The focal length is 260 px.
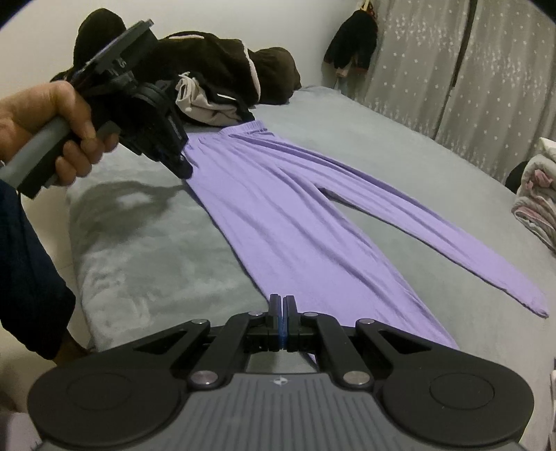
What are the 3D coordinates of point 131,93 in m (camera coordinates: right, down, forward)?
(-0.127, -0.127, 0.170)

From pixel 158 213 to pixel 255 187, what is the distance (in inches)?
5.31

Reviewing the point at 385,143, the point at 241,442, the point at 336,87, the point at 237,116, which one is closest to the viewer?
the point at 241,442

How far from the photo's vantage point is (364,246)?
0.29 meters

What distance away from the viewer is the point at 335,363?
0.202 ft

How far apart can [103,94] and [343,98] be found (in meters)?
1.78

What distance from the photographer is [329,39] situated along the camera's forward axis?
2.08 meters

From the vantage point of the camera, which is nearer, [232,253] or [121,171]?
[232,253]

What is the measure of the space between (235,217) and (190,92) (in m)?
0.35

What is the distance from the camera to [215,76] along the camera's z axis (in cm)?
64.3

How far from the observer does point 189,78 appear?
0.47 m

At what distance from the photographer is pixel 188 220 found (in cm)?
26.8

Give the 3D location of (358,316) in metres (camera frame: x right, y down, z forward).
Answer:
(0.069, 0.066, 0.215)

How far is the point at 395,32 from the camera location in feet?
5.82

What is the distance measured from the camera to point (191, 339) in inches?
2.98

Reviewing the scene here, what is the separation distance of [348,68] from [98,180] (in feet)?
8.81

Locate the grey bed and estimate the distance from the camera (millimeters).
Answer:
(146, 250), 224 millimeters

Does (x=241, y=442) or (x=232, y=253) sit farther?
(x=232, y=253)
